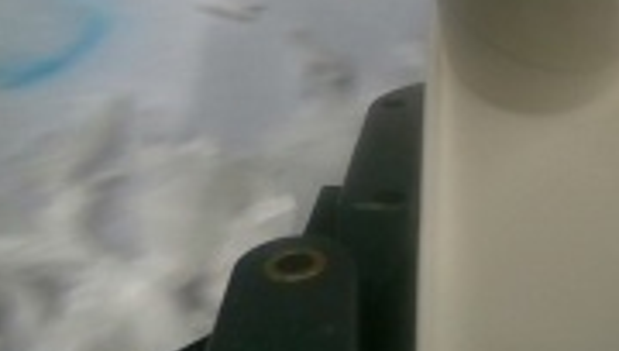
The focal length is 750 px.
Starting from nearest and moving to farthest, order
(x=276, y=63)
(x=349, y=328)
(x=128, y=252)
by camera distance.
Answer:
(x=349, y=328), (x=128, y=252), (x=276, y=63)

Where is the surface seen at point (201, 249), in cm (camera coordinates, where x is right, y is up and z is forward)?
(-1.8, -1.3, 14.1)

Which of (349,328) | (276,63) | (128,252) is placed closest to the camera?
(349,328)

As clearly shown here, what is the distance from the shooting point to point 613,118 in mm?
83

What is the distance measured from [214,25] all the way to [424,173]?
9.9 centimetres

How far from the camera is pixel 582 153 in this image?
0.081 meters

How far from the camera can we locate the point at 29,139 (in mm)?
158

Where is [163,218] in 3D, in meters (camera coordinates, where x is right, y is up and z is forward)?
(-0.025, -0.008, 0.146)

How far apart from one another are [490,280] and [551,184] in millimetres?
14

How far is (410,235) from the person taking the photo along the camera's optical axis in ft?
0.264

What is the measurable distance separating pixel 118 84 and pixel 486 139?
0.329ft

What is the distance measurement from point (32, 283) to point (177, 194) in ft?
0.092

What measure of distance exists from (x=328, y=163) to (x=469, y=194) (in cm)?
7.7

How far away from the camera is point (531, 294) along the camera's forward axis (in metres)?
0.073

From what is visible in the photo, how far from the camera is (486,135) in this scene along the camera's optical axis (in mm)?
85

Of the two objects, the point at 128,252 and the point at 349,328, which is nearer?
the point at 349,328

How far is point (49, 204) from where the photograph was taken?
0.480ft

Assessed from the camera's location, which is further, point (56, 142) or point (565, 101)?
point (56, 142)

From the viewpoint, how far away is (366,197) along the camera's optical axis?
0.276ft

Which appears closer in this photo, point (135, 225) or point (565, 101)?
point (565, 101)

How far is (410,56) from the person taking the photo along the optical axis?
0.172m

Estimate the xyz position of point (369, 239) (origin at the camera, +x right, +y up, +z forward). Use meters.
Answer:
(0.007, -0.007, 0.081)

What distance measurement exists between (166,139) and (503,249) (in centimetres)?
9.6
